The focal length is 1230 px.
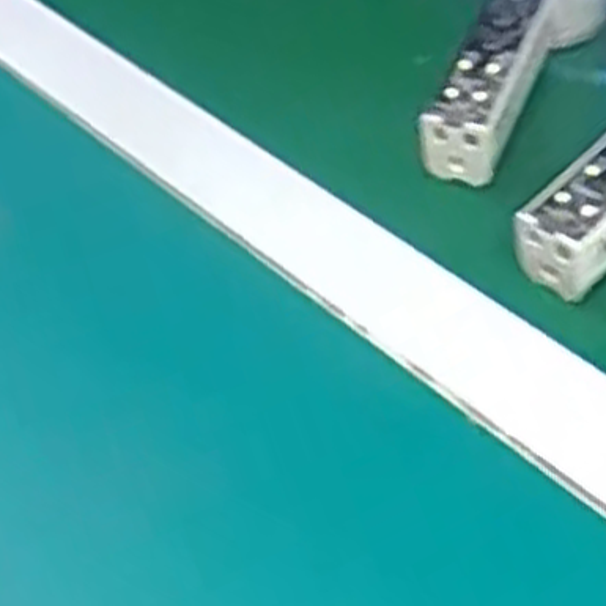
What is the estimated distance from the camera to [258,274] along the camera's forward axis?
1.504ft

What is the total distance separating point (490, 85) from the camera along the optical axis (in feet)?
1.576

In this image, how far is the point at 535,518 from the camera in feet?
1.270

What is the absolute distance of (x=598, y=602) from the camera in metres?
0.372

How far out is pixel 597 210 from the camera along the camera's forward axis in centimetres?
42.1

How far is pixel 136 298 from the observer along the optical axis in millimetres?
481

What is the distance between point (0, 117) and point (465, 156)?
219 millimetres

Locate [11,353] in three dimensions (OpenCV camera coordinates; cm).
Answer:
(-11.6, 2.0, 49.7)

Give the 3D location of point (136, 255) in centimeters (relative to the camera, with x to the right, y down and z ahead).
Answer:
(-6.4, -1.8, 47.8)

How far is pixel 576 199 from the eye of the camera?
0.425 meters

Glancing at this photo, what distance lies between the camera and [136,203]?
1.584 ft

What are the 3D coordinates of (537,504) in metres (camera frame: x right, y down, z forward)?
(0.074, 0.063, 0.387)

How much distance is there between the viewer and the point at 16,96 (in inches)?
21.53
